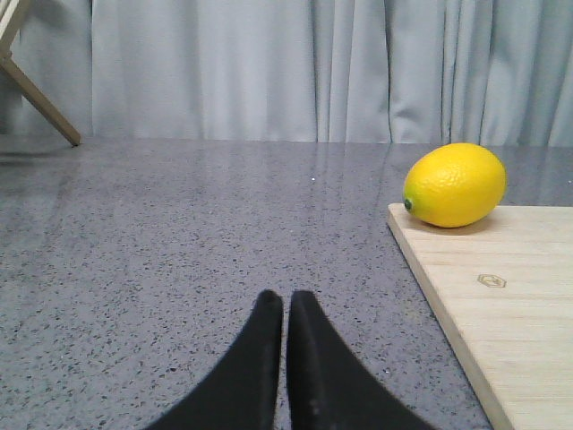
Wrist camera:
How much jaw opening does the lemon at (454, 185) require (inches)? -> 3
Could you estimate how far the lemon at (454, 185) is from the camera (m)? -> 0.34
